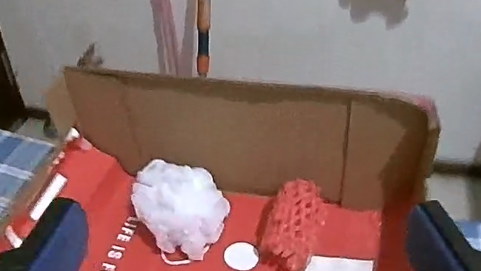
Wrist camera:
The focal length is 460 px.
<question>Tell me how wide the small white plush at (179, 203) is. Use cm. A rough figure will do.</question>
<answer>9</answer>
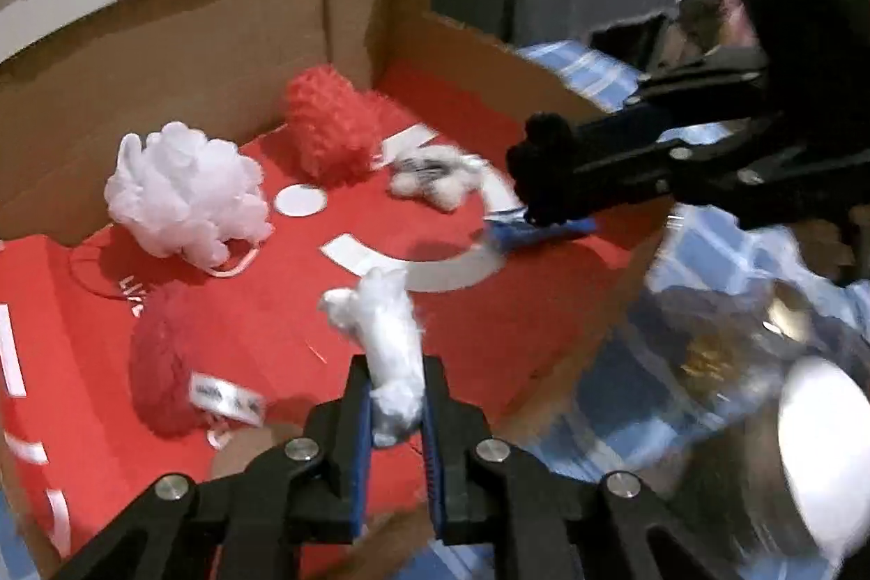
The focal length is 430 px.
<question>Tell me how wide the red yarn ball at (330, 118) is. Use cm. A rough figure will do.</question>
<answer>5</answer>
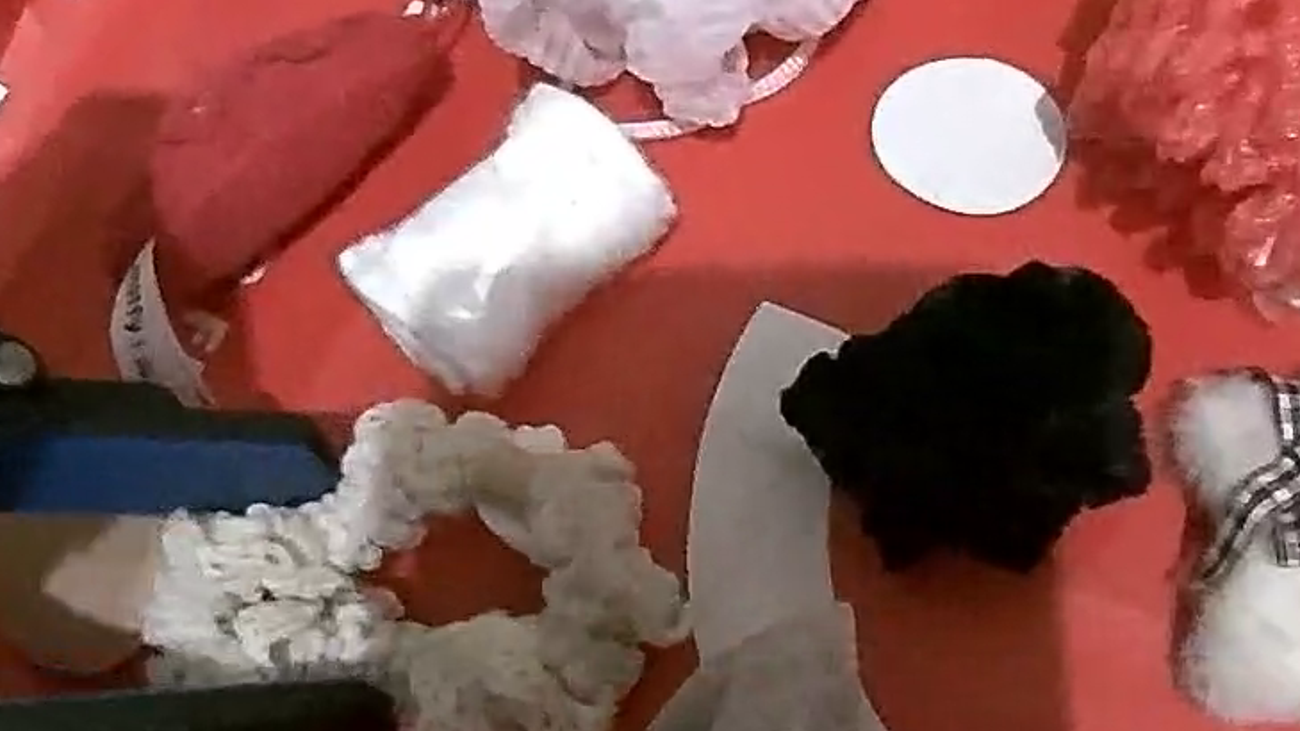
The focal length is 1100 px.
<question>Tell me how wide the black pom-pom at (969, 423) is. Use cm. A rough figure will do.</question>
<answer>4</answer>
